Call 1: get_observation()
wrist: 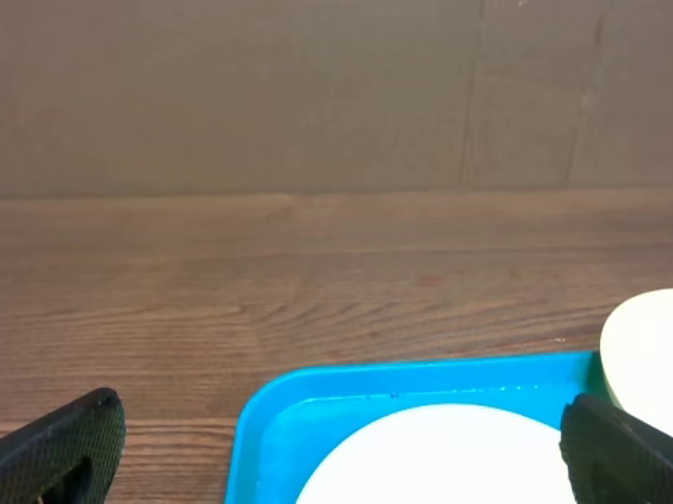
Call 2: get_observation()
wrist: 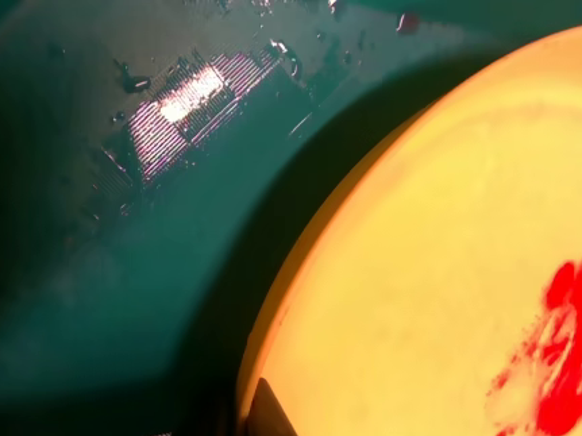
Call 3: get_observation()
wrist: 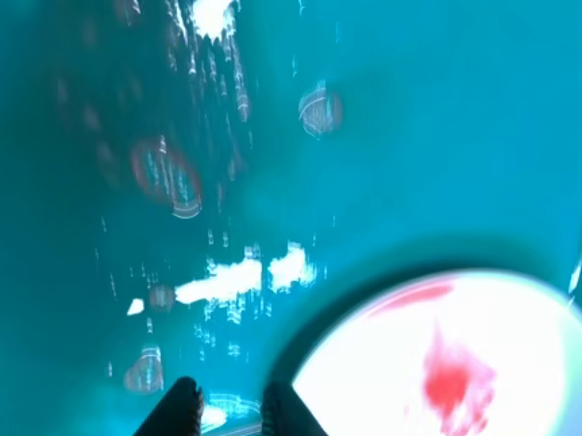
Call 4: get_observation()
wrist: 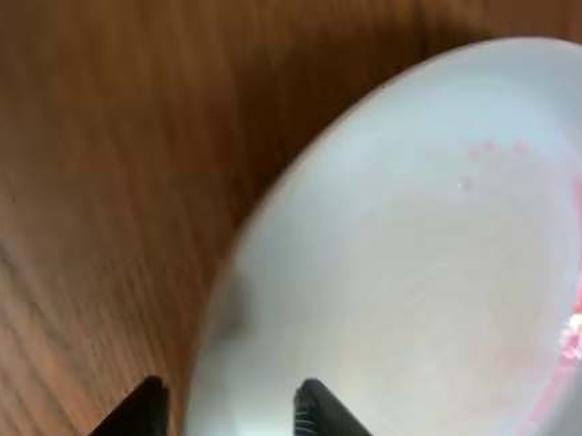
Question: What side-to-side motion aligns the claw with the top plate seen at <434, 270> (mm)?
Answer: 78 to the right

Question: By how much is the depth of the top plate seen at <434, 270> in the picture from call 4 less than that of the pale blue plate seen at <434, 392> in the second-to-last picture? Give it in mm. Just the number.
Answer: 89

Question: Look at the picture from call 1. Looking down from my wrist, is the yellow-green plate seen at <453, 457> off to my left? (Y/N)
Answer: N

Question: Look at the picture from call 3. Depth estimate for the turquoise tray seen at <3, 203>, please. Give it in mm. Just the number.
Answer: 179

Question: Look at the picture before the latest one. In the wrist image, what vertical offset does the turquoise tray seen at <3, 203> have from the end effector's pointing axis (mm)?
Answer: 9 up

